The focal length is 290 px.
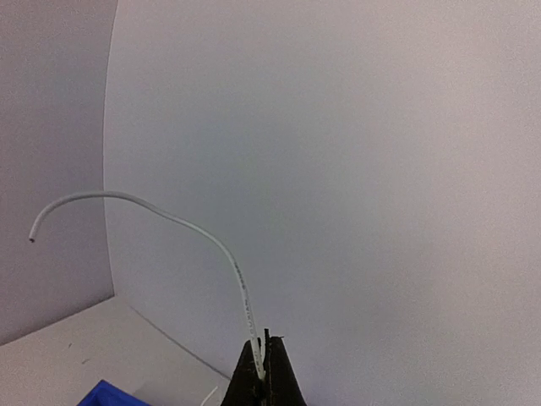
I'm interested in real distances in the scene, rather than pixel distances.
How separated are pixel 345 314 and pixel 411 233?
13.7 cm

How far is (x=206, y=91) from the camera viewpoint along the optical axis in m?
0.400

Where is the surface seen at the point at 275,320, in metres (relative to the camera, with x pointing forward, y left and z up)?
(0.413, -0.016, -0.175)

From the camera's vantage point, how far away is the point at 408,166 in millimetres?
278

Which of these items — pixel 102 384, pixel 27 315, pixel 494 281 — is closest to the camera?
pixel 494 281

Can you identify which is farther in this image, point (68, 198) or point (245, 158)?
point (68, 198)

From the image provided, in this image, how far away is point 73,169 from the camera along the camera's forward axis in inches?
20.76

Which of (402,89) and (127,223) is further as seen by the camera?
(127,223)

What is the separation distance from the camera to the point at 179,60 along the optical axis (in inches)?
16.39

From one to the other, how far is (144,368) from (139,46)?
62.8 centimetres

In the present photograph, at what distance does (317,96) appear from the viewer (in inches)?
12.43

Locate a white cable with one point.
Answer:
(237, 271)

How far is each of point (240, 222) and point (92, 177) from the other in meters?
0.399

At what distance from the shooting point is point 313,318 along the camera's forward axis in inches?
14.80

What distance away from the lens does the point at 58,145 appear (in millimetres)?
482

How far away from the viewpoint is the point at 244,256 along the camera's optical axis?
41.9 centimetres

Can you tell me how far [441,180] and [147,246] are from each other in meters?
0.521

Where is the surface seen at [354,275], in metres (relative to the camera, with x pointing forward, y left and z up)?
(0.333, -0.109, -0.087)
